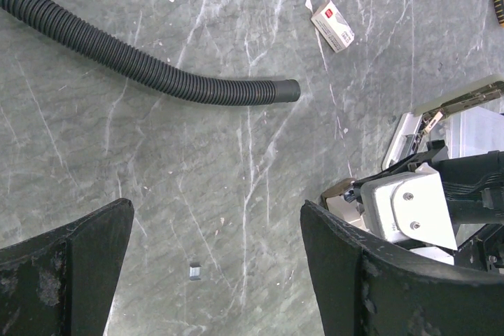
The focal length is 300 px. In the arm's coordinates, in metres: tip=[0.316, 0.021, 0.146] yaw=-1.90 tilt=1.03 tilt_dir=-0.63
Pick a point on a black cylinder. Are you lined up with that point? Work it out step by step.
Black cylinder: at (198, 89)
Going straight down, the gripper lands at: (152, 197)
Gap right in the picture ≈ 0.033 m
Gap up in the picture ≈ 0.098 m
Picture right, in the arm's axes = (cos(yaw), sin(yaw)) = (cos(-1.90), sin(-1.90)) = (-0.323, -0.946)
Picture up, in the arm's axes = (-sin(yaw), cos(yaw)) = (0.946, -0.323)
Move = gap right · picture right + gap up · picture up = 0.033 · (-0.323, -0.946) + 0.098 · (0.946, -0.323) = (0.082, -0.063) m
Target = tip + move = (0.316, 0.021) + (0.082, -0.063) = (0.398, -0.042) m
Length of the move = √(0.082² + (-0.063)²) = 0.103 m
Lined up (within 0.02 m)? 0.103 ≥ 0.02, so no
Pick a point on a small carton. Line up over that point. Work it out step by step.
Small carton: at (327, 20)
Going straight down, the gripper lands at: (152, 197)
Gap right in the picture ≈ 0.195 m
Gap up in the picture ≈ 0.208 m
Picture right, in the arm's axes = (cos(yaw), sin(yaw)) = (cos(-1.90), sin(-1.90)) = (-0.323, -0.946)
Picture up, in the arm's axes = (-sin(yaw), cos(yaw)) = (0.946, -0.323)
Move = gap right · picture right + gap up · picture up = 0.195 · (-0.323, -0.946) + 0.208 · (0.946, -0.323) = (0.134, -0.252) m
Target = tip + move = (0.316, 0.021) + (0.134, -0.252) = (0.450, -0.231) m
Length of the move = √(0.134² + (-0.252)²) = 0.285 m
Lined up before moving (within 0.02 m)? 0.285 ≥ 0.02, so no
